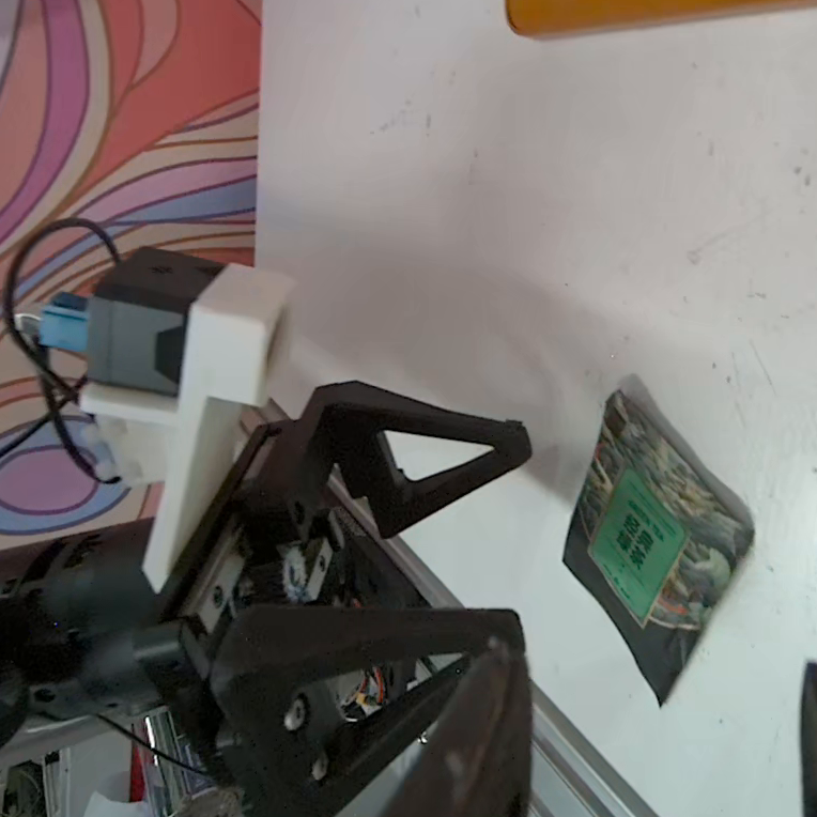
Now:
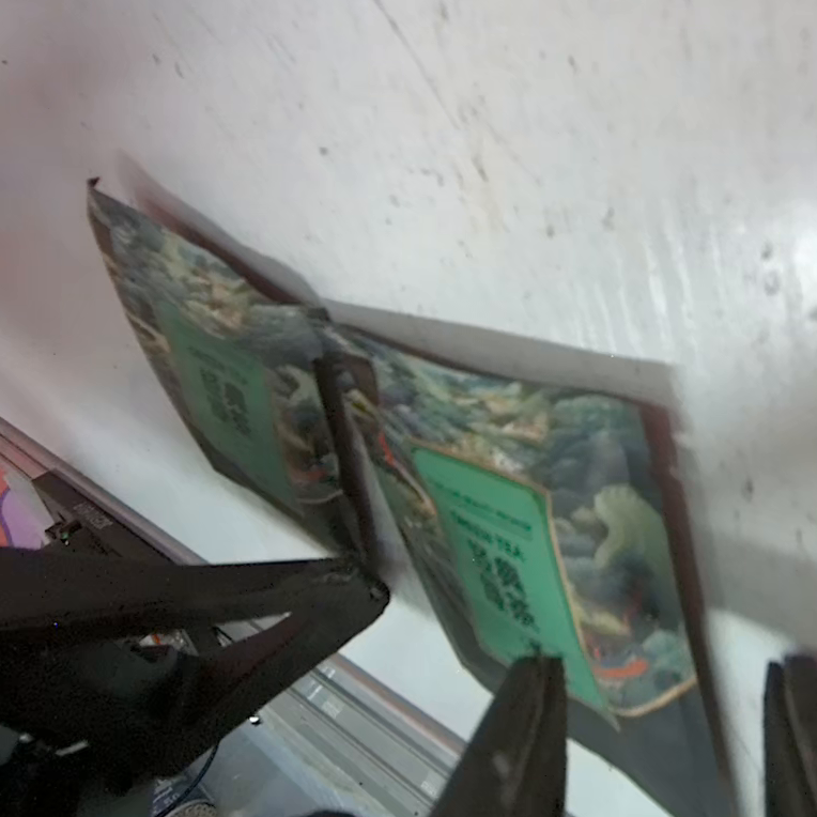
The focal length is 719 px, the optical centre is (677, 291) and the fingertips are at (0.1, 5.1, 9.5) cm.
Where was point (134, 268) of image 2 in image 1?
[629, 448]
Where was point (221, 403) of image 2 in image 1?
[630, 538]
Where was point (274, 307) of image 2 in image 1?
[727, 517]
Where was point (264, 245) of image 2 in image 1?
[726, 478]
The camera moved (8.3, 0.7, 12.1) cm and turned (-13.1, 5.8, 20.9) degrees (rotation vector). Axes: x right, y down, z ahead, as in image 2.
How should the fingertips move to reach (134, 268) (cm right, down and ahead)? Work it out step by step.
In image 1: (629, 448)
Lens distortion: small
With the camera's turn undone = (629, 448) rotated by (13.1, -5.8, -20.9) degrees = (588, 305)
Shift in x = 588 - 134 = 454 px
Pixels from centre = 588 - 677 = -89 px
Depth = (focal length * move right - pixels from centre * move ahead) / shift = (719 * 8.3 - (-89) * 12.1) / 454 = (5967.7 - (-1076.9)) / 454 = 7044.6 / 454 = 15.5 cm
Right of the camera = (x - centre x) * depth / focal length = (134 - 677) * 15.5 / 719 = -11.7 cm
Down from the camera = (y - centre y) * depth / focal length = (268 - 291) * 15.5 / 719 = -0.5 cm
Offset = (right, down, depth) - fingertips = (-11.7, -0.5, 15.5) - (0.1, 5.1, 9.5) = (-11.8, -5.6, 6.0) cm
Would closing now pinch that exact spot? no
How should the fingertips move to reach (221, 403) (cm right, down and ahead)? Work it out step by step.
In image 1: (630, 538)
Lens distortion: small
With the camera's turn undone = (630, 538) rotated by (13.1, -5.8, -20.9) degrees = (620, 382)
Shift in x = 620 - 221 = 399 px
Pixels from centre = 620 - 677 = -57 px
Depth = (focal length * move right - pixels from centre * move ahead) / shift = (719 * 8.3 - (-57) * 12.1) / 399 = (5967.7 - (-689.7)) / 399 = 6657.4 / 399 = 16.7 cm
Right of the camera ≈ -10.6 cm
Down from the camera ≈ 2.4 cm
Offset = (right, down, depth) - fingertips = (-10.6, 2.4, 16.7) - (0.1, 5.1, 9.5) = (-10.7, -2.7, 7.2) cm
Would closing now pinch that exact spot? no
